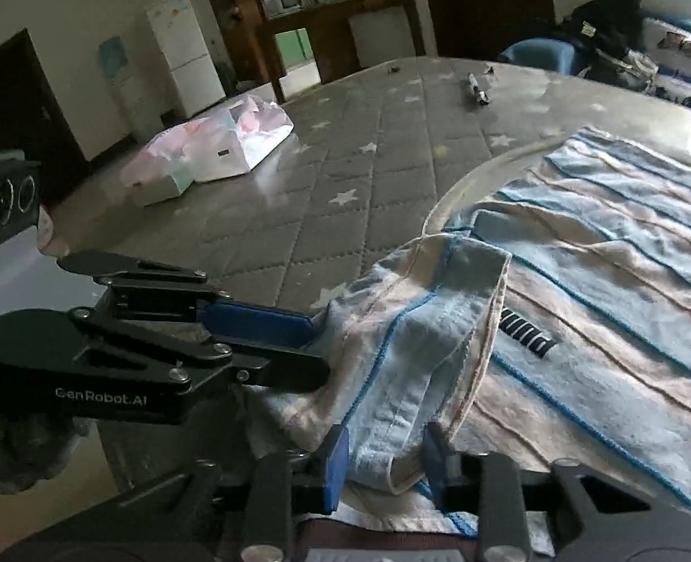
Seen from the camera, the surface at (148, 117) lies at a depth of 406.6 centimetres.
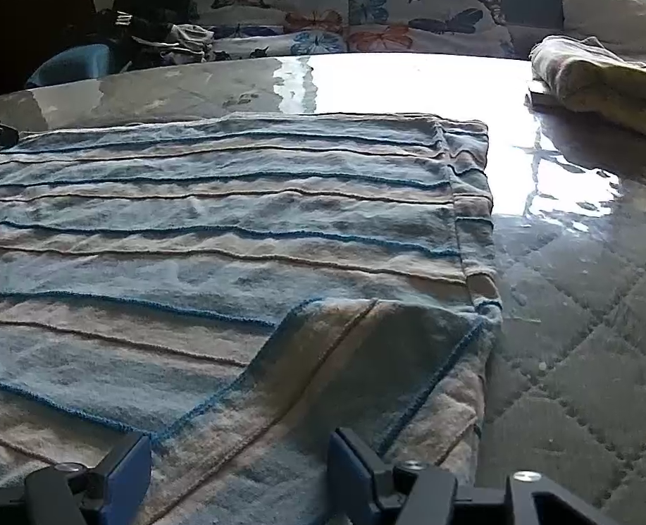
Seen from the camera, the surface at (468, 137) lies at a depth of 35.6 centimetres.
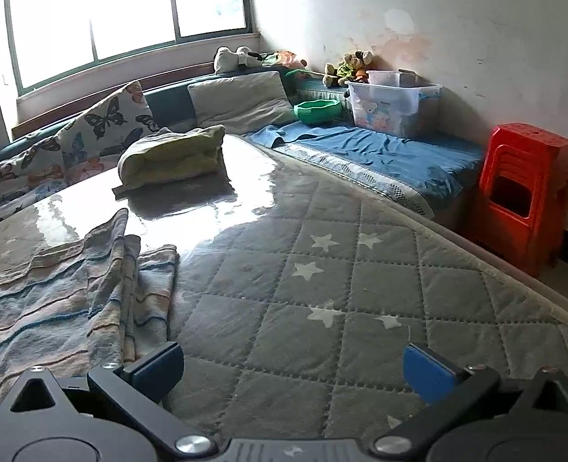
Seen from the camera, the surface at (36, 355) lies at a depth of 15.2 centimetres.
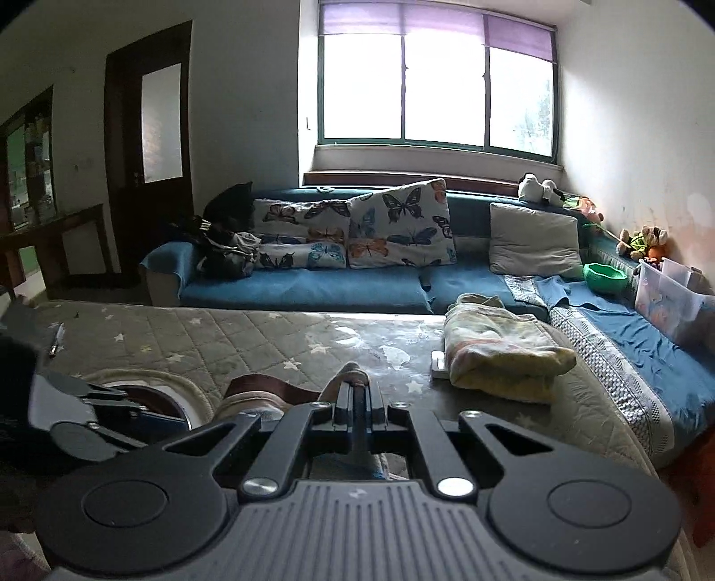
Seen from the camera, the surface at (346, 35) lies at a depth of 203.5 centimetres.
